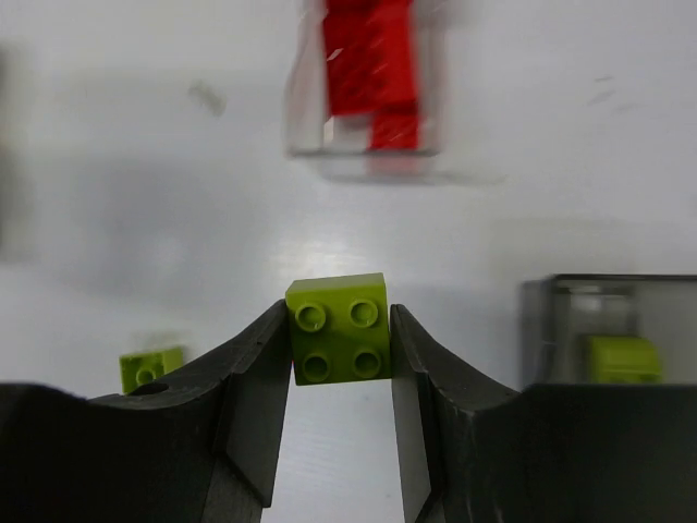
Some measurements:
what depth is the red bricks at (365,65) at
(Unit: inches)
Approx. 10.0 inches
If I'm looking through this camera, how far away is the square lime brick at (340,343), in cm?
Approx. 13.2 centimeters
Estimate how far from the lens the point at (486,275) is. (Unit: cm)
Approx. 26.6 centimeters
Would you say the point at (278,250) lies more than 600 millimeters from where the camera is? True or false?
False
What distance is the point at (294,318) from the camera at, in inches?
Approx. 5.2 inches
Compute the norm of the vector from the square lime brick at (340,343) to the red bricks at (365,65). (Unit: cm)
Approx. 18.6 centimeters
